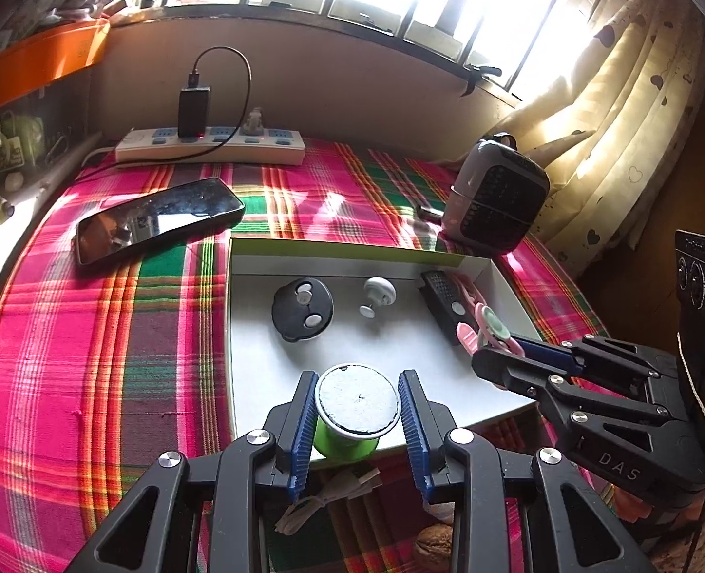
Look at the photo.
The range from the camera to the spot at pixel x=306, y=405 is ten centimetres.
The spot at pixel x=293, y=513 appears at a camera distance of eleven centimetres.
Measured from the camera, the closer of the spot at pixel x=467, y=254 and the spot at pixel x=123, y=370 is the spot at pixel x=123, y=370.
The spot at pixel x=390, y=486 appears at a camera distance of fourteen centimetres.
The distance from the spot at pixel x=467, y=254 to the spot at pixel x=293, y=513 is thirty-two centimetres.
Measured from the camera, the spot at pixel x=258, y=141 is thirty-four centimetres away.
